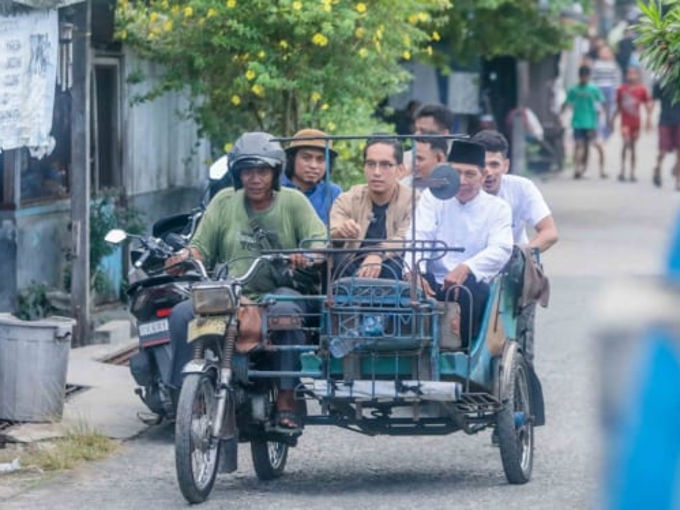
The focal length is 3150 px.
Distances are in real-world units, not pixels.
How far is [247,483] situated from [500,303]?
67.9 inches

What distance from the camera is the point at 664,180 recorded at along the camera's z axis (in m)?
53.7

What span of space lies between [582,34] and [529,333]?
30.9 metres

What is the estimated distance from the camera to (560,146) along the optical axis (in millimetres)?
57047

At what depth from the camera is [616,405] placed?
3.19m

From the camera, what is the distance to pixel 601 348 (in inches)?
124

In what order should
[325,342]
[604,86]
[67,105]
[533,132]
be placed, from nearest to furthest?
[325,342], [67,105], [533,132], [604,86]

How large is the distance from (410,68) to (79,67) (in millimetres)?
24192

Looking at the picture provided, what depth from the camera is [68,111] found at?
26196 mm

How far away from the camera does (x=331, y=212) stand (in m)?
18.2

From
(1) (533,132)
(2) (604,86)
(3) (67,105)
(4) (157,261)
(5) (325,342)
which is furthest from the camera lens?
(2) (604,86)

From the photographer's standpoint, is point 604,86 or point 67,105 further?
point 604,86

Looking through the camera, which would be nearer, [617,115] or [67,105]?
[67,105]

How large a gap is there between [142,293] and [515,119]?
32.8 meters

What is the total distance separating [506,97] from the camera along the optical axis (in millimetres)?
53771

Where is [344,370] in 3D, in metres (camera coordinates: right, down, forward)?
(0.02, 0.57, 15.73)

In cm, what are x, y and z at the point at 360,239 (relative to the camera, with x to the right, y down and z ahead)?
(11, -8, 1709)

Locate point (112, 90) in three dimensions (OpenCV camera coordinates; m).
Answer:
(-2.14, -1.55, 29.70)

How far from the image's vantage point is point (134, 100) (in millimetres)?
29164

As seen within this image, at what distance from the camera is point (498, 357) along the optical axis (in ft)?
53.8

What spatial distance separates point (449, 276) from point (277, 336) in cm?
104

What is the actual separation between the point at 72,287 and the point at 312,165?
474cm

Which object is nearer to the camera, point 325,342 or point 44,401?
point 325,342
